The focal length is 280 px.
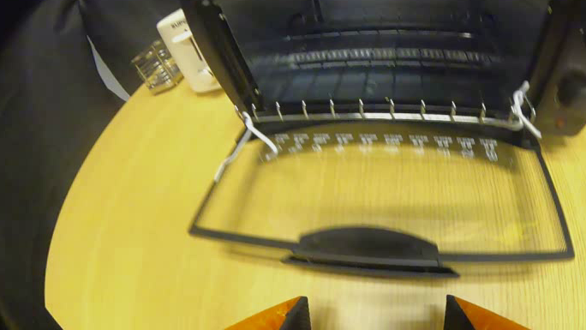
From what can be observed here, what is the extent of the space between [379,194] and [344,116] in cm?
8.3

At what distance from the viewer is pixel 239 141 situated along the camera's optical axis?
263 mm

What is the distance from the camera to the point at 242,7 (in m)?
0.19

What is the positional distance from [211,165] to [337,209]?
0.16m

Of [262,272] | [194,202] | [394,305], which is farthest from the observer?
[194,202]

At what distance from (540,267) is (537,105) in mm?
149

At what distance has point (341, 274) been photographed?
0.18 metres

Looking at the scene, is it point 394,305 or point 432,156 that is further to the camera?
point 432,156

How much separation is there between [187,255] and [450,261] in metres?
0.22

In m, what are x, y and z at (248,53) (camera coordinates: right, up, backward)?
(-0.047, 0.114, -0.230)

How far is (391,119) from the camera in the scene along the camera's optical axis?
0.714ft

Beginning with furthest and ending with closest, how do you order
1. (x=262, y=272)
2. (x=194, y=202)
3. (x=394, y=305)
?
(x=194, y=202) > (x=262, y=272) > (x=394, y=305)

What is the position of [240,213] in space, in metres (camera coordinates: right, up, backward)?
(-0.048, -0.046, -0.238)

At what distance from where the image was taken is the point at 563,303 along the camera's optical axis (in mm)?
96

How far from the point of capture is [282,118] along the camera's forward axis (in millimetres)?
258

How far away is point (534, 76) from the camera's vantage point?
13.5 centimetres

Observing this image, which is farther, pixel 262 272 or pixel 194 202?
pixel 194 202

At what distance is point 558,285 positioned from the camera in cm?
10.7

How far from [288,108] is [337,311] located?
201mm

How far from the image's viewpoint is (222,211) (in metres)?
0.25

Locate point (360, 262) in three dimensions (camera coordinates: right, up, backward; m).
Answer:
(0.040, -0.070, -0.159)

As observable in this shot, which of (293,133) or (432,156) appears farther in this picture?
(293,133)

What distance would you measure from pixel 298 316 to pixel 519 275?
15.5cm
